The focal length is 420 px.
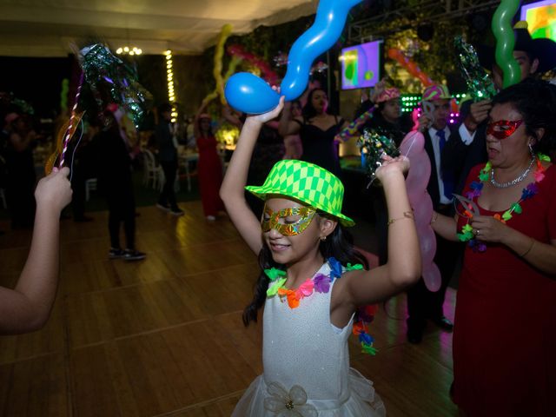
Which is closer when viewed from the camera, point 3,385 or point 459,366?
point 459,366

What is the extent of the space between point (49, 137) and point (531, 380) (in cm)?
1257

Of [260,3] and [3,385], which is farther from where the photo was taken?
[260,3]

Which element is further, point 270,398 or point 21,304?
point 270,398

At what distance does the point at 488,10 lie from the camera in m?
5.09

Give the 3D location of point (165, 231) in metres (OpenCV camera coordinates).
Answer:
(-1.66, 0.34, 6.23)

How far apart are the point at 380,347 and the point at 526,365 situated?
1.41 m

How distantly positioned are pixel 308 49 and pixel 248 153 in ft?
1.38

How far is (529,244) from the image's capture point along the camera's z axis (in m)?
1.55

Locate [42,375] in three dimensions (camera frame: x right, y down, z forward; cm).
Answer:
(-155, 110, 279)

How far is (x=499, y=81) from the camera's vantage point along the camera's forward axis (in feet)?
7.37

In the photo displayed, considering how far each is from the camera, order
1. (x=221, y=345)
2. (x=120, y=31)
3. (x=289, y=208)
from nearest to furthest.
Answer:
1. (x=289, y=208)
2. (x=221, y=345)
3. (x=120, y=31)

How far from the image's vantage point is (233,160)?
61.7 inches

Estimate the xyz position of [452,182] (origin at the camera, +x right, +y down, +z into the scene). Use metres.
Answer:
(1.19, -0.17, 2.88)

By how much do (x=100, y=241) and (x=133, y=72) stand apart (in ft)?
15.2

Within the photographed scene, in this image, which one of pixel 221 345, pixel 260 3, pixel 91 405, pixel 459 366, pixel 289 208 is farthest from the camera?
pixel 260 3

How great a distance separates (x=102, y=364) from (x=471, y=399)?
7.57ft

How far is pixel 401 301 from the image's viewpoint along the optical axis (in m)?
3.74

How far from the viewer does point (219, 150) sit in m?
12.0

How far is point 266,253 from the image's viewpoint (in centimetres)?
159

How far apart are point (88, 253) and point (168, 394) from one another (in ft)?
10.8

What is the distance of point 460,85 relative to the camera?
12.7ft

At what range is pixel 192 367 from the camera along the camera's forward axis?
2830 mm
